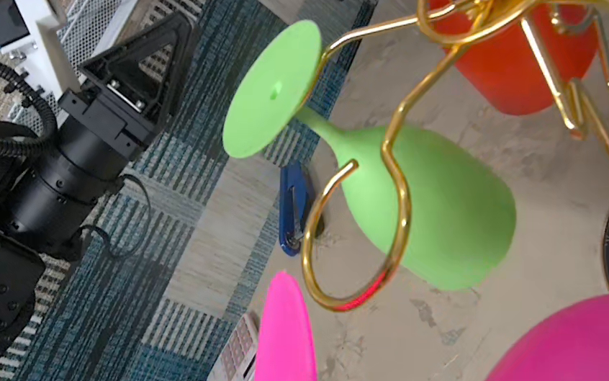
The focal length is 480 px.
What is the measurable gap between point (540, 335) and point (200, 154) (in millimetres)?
695

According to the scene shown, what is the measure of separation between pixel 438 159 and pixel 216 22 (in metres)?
0.581

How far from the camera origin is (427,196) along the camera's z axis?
0.860 feet

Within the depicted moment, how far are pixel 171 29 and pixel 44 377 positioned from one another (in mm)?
567

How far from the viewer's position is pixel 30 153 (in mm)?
359

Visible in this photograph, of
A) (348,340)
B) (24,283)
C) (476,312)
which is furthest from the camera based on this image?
(348,340)

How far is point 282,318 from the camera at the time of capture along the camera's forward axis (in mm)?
119

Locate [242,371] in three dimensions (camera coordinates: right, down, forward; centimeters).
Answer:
(-8.1, 22.2, 66.9)

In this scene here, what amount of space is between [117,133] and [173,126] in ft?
1.354

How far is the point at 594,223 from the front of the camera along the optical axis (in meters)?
0.403

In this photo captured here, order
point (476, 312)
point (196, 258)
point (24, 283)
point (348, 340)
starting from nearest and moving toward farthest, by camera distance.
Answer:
1. point (24, 283)
2. point (476, 312)
3. point (348, 340)
4. point (196, 258)

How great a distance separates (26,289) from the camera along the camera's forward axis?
36.5cm

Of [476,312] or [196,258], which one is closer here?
[476,312]

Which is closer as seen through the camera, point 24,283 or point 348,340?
point 24,283

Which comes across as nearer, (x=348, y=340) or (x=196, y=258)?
(x=348, y=340)

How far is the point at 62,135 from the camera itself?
1.184 feet

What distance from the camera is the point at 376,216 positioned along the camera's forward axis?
27.0cm

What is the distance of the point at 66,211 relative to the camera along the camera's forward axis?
0.379 meters

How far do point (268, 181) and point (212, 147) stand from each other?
0.116 m

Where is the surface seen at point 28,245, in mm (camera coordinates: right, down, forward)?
(-211, 38, 382)

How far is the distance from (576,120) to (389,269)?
99 millimetres

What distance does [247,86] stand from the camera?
0.269 metres

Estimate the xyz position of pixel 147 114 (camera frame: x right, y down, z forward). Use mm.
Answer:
(-111, -52, 346)
